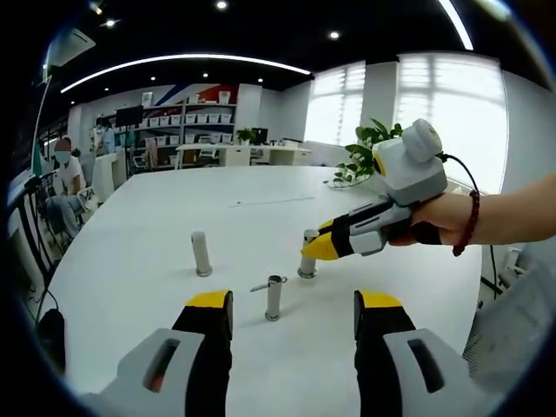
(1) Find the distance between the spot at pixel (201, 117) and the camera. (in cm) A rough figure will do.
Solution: 414 cm
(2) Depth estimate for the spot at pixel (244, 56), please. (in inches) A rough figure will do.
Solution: 112 in
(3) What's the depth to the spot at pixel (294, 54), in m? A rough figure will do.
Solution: 3.07 m
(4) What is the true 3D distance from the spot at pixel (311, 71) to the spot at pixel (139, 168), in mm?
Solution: 4597 mm
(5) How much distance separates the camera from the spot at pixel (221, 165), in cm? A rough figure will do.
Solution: 313 cm
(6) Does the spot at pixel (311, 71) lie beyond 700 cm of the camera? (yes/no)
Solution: No
